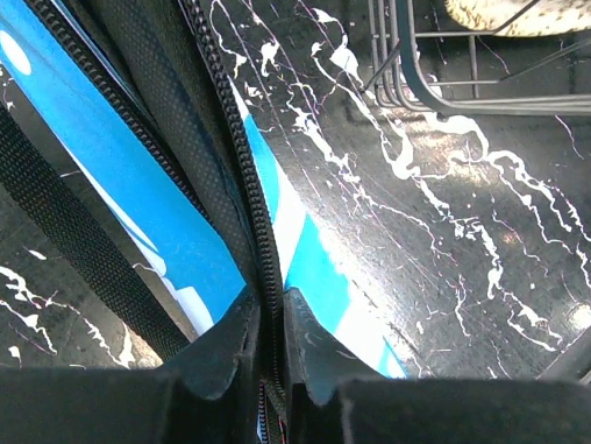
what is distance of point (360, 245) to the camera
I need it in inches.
11.6 in
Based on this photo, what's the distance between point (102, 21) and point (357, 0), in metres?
0.213 m
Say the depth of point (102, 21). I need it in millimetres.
120 mm
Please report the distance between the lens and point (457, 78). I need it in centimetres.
30.5 cm
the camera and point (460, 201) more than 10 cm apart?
yes
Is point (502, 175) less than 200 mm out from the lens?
no
